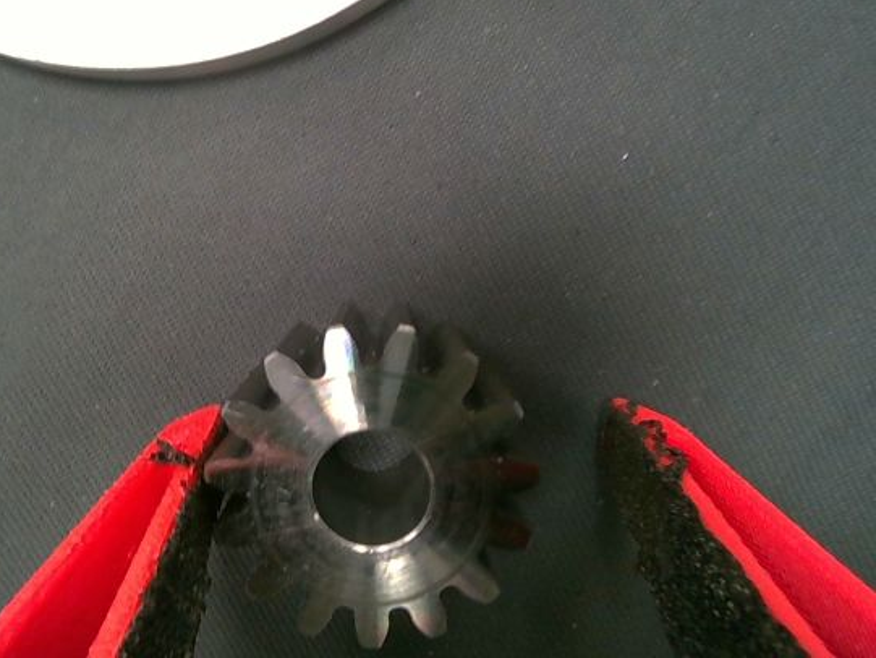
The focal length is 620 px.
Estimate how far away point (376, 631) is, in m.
0.077
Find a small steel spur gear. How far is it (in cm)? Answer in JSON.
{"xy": [366, 478], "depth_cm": 9.0}
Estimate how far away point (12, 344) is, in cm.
10.3
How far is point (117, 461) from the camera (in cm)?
10.4
